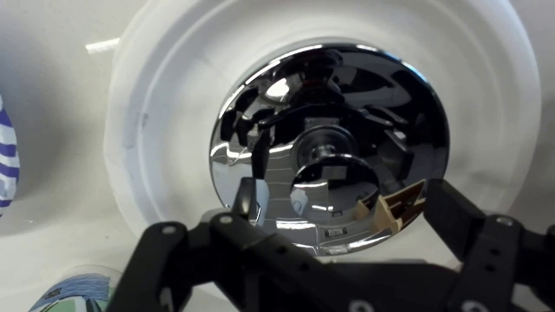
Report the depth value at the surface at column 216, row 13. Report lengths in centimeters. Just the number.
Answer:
13.9
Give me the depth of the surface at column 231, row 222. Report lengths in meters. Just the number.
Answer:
0.114
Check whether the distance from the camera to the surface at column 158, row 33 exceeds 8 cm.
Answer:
yes
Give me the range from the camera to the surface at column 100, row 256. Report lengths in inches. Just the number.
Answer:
8.7
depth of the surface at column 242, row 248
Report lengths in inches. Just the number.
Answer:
3.7
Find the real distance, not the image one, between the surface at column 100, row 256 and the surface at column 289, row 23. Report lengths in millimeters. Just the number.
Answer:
199
